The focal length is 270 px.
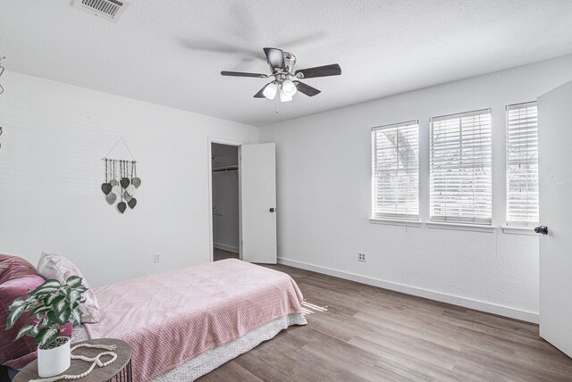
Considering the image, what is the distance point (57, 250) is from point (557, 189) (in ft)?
15.8

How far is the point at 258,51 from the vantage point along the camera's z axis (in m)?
2.34

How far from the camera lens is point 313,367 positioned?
2.00 meters

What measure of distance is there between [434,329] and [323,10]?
2.86 metres

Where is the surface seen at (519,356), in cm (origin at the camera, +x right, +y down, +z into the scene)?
(183, 130, 210)

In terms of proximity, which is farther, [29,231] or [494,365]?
[29,231]

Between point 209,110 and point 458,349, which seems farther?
point 209,110

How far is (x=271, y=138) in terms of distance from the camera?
501cm

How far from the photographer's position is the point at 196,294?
218 cm

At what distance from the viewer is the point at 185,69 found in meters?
2.68

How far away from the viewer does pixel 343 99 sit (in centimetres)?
362

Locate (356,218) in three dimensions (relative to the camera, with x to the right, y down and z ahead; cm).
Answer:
(101, 39, 387)

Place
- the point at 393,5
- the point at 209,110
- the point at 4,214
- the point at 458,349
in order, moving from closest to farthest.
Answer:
the point at 393,5 < the point at 458,349 < the point at 4,214 < the point at 209,110

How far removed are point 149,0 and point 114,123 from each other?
2.16 m

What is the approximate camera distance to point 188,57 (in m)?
2.44

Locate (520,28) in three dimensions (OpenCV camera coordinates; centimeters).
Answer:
(178, -124, 203)

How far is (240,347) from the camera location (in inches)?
84.5

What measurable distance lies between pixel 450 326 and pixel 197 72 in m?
3.55

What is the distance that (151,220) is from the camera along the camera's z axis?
3.69 metres

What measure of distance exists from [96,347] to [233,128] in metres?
3.94

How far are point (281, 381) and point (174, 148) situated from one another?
3281 millimetres

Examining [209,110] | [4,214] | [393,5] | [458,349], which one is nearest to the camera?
[393,5]

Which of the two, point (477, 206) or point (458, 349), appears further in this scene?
point (477, 206)
